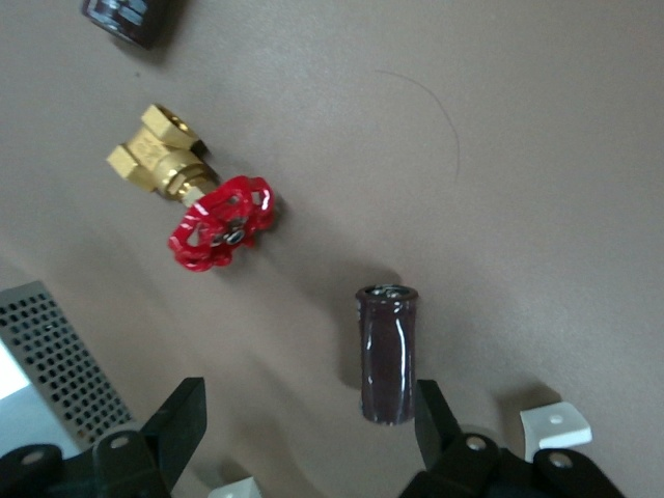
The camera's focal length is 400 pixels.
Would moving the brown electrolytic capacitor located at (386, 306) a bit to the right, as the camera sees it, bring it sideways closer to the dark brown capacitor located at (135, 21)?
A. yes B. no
B
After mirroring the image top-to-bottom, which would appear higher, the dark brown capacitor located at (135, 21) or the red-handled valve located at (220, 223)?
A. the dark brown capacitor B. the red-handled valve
B
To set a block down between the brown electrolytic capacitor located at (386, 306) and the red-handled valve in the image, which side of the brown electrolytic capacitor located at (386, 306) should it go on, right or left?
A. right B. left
B
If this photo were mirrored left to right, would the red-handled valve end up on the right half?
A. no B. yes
B
